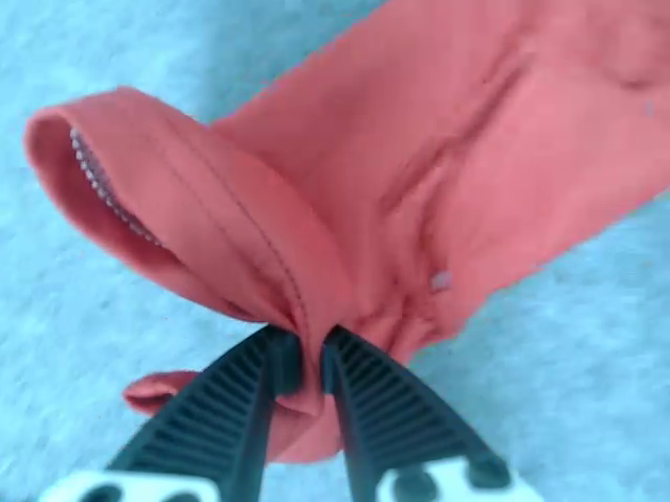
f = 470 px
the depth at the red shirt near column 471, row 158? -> 0.196 meters
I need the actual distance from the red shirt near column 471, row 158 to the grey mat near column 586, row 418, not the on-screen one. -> 0.141 meters
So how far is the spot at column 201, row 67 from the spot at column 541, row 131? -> 0.155 meters
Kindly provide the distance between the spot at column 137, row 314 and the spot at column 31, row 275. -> 0.059 meters
